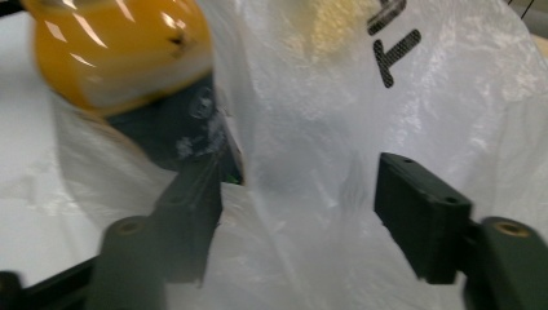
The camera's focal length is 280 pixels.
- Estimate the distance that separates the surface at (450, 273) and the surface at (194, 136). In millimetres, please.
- 99mm
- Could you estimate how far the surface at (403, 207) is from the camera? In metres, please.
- 0.080m
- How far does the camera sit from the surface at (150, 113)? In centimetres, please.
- 9.9cm
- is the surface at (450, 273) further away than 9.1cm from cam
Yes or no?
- No
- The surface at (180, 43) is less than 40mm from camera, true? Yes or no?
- No
